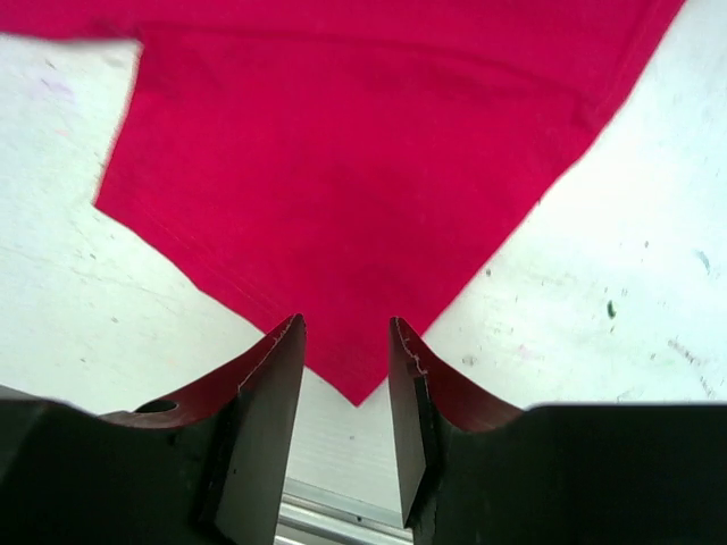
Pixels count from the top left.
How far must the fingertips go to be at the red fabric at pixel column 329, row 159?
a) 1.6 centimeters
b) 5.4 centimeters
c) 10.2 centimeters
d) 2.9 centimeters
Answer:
c
